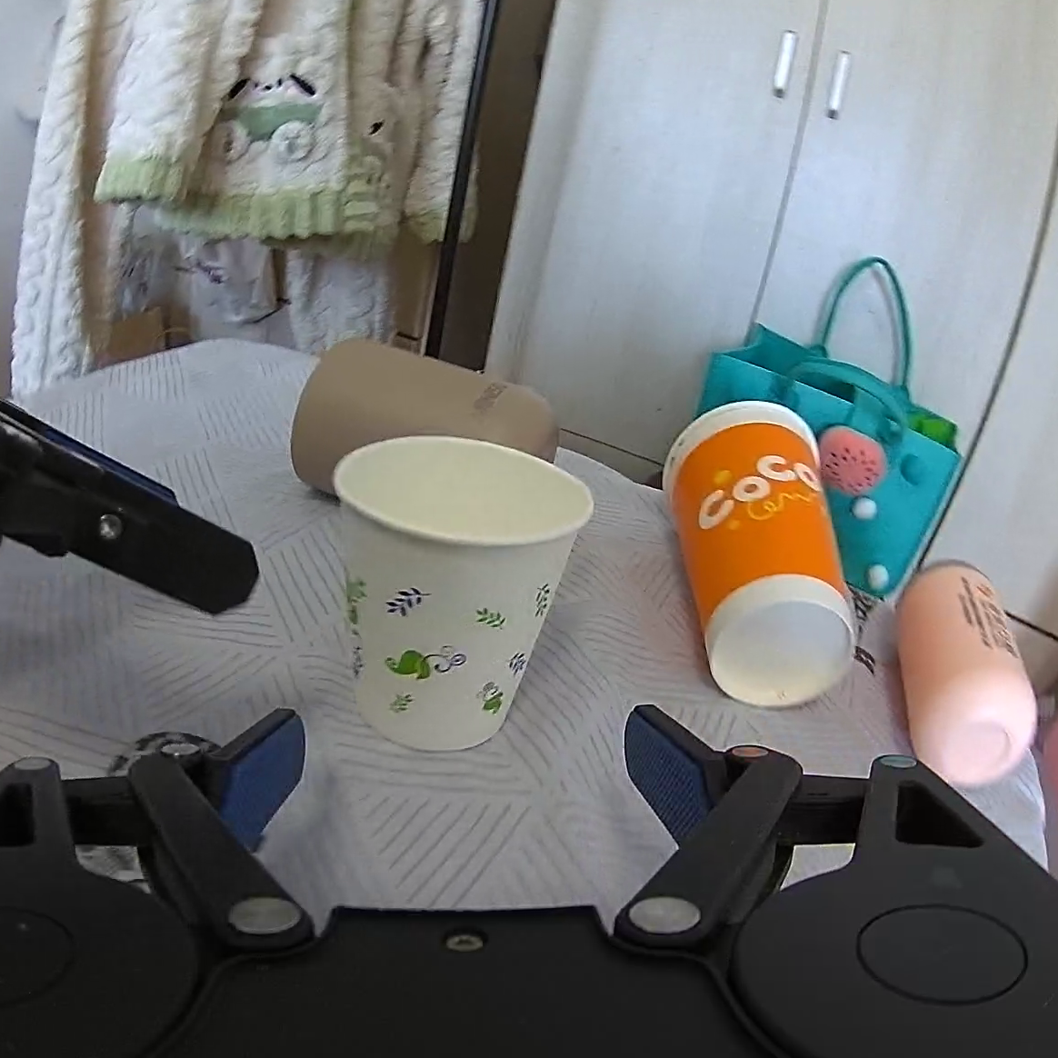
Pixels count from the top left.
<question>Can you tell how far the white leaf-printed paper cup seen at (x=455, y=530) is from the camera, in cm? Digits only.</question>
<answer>17</answer>
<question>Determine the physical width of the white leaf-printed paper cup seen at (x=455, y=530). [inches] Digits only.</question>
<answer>2</answer>
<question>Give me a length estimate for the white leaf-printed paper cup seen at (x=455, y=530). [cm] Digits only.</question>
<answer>10</answer>
